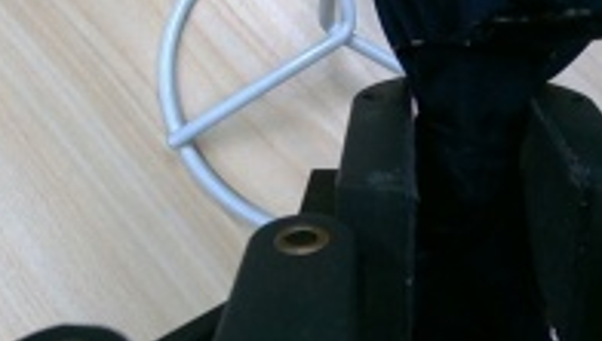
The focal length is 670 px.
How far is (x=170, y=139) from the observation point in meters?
0.24

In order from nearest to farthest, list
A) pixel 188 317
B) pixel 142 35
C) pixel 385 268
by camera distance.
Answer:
pixel 385 268
pixel 188 317
pixel 142 35

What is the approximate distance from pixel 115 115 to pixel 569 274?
0.672ft

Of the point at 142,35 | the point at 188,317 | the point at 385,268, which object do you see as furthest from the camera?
the point at 142,35

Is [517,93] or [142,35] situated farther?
[142,35]

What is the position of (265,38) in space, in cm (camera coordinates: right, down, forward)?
(-1.3, -5.2, 26.0)

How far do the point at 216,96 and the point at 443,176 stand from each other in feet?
0.55

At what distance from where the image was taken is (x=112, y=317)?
0.24 m

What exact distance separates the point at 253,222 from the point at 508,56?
15.7cm

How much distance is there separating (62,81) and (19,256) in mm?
62

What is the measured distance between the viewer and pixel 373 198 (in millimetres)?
76

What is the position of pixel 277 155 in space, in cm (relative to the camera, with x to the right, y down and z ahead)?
(-0.7, -0.6, 25.0)

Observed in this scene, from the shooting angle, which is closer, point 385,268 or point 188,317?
point 385,268

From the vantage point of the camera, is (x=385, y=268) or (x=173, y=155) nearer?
(x=385, y=268)

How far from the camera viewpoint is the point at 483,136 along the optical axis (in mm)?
96

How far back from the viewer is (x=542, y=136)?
86 mm

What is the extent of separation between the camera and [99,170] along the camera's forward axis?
0.815ft

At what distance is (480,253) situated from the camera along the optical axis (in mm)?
98

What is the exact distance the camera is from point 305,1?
0.26m

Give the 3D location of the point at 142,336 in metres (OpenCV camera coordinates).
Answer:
(-0.050, 0.053, 0.235)

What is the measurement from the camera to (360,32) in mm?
261

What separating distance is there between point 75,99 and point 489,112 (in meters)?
0.19
